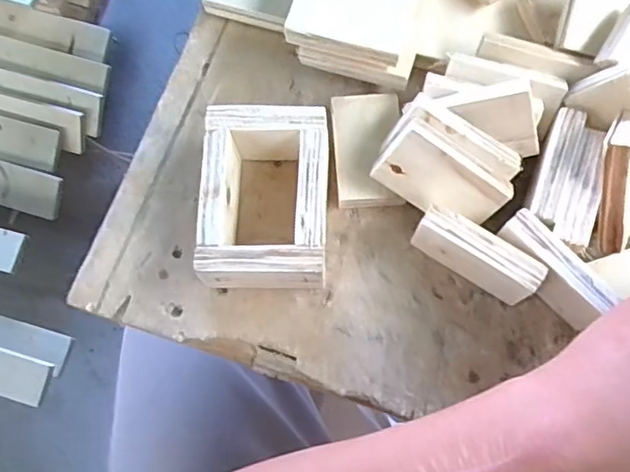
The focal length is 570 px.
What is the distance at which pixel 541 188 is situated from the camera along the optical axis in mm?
323

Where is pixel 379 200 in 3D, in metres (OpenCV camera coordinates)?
(0.039, -0.022, 0.349)

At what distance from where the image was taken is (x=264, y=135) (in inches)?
13.57

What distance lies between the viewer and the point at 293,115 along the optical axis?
0.335 meters

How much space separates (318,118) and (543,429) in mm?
201

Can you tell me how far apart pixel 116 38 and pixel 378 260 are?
3.004 ft

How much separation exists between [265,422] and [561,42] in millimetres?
342

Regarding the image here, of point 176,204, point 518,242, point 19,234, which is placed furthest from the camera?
point 19,234

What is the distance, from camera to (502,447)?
0.237 metres

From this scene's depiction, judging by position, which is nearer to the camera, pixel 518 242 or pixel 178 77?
pixel 518 242

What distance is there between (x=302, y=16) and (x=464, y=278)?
7.30 inches

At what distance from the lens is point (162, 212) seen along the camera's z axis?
0.361 metres

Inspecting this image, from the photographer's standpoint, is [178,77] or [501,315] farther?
[178,77]

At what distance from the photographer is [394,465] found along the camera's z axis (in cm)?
24.4

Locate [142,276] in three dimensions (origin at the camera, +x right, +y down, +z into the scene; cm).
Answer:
(-10.3, 2.4, 34.5)

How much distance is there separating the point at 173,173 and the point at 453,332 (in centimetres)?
20.0

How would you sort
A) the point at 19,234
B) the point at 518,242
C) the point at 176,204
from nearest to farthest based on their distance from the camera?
the point at 518,242 < the point at 176,204 < the point at 19,234

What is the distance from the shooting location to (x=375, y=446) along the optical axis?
25.6cm

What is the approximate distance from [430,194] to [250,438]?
0.797ft

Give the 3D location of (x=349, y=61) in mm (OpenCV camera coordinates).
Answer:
(22, -108, 354)

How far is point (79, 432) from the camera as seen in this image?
96.4cm

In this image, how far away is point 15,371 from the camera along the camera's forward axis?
2.597 feet
